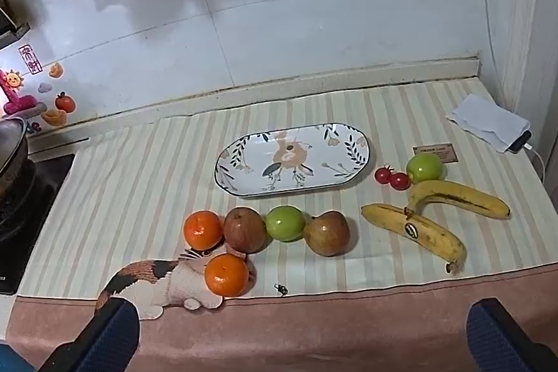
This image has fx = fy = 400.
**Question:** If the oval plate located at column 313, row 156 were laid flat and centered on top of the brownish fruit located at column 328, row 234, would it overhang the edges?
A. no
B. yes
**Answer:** B.

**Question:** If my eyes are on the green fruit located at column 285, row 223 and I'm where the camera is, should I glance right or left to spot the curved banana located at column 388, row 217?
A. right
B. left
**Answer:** A.

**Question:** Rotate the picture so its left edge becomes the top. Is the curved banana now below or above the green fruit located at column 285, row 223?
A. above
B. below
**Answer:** B.

